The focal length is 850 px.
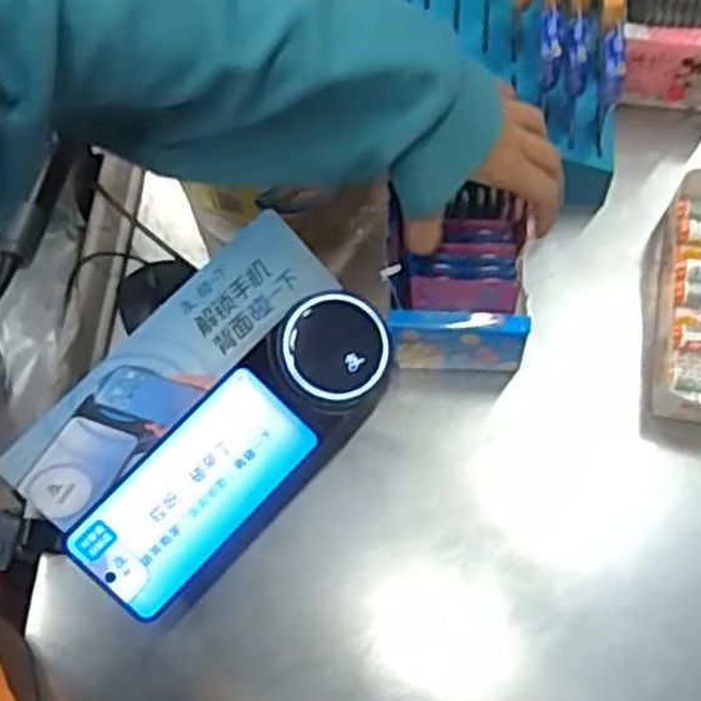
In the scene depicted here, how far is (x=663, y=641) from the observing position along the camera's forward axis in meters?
0.530

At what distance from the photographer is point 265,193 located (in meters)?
0.578

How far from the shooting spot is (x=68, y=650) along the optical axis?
21.57 inches

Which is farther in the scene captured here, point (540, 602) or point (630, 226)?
point (630, 226)

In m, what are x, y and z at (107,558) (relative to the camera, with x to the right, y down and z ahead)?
(-0.144, 0.124, 0.503)

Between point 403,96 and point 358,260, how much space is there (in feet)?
0.747

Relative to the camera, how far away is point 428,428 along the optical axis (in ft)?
1.926

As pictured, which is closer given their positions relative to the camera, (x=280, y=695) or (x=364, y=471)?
(x=280, y=695)

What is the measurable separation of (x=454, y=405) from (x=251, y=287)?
162 mm

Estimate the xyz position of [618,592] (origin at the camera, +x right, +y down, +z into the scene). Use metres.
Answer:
(0.176, 0.159, 0.546)

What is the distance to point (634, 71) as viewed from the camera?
63.8 cm

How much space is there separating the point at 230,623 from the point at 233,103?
321mm

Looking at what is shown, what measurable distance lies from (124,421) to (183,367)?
0.049 metres

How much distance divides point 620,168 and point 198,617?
44.7 centimetres

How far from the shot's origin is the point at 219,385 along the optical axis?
53.7 cm

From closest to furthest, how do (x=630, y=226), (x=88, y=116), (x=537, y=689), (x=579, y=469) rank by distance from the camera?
(x=88, y=116)
(x=537, y=689)
(x=579, y=469)
(x=630, y=226)

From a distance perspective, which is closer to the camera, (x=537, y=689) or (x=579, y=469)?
(x=537, y=689)

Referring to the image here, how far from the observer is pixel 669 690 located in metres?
0.516

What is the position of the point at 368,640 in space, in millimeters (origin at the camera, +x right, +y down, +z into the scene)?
(12, 187, 534)

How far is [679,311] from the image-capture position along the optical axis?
586 mm

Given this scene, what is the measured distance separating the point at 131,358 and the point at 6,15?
0.759ft

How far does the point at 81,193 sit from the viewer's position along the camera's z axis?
2.271 ft

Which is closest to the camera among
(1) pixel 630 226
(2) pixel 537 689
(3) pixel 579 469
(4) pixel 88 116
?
(4) pixel 88 116
